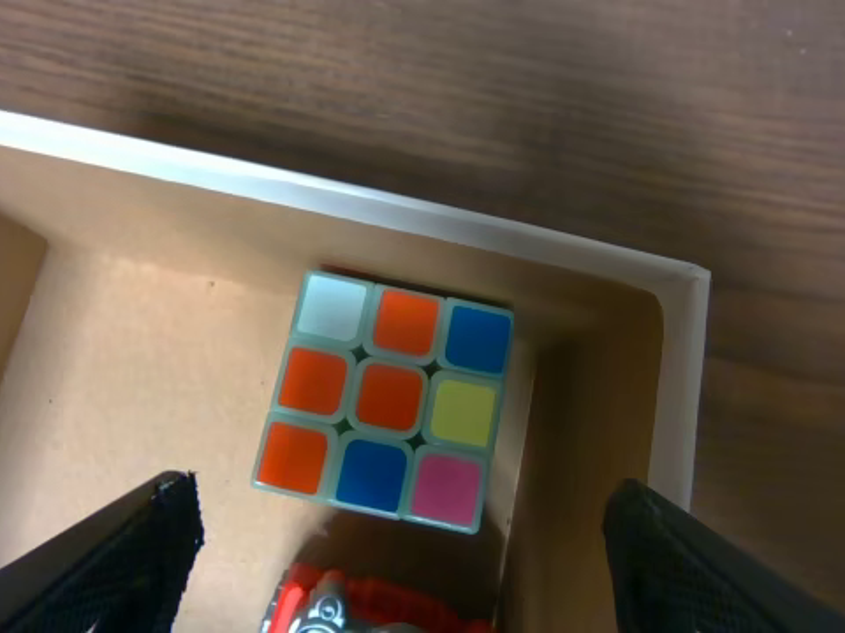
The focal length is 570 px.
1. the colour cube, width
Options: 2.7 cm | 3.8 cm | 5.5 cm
5.5 cm
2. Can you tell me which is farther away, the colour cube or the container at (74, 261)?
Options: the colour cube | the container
the container
